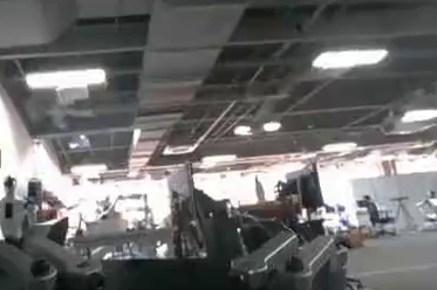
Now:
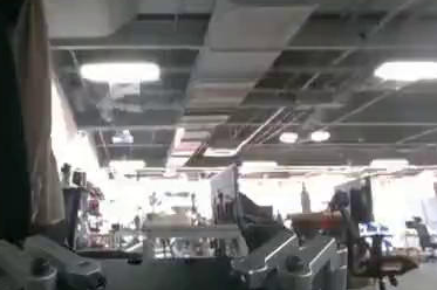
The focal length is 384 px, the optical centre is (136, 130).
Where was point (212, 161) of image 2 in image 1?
[173, 159]
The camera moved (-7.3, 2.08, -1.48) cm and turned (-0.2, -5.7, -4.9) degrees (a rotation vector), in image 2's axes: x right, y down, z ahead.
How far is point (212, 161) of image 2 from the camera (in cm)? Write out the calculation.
Same point in image 1: (173, 159)
Lens distortion: small
Corrected for the turn = (173, 159) rotated by (0.2, 5.7, 4.9) degrees = (209, 163)
Parallax in x = 209 - 212 = -3 px, too small to triangulate
Depth by eye ~ 399.2 cm
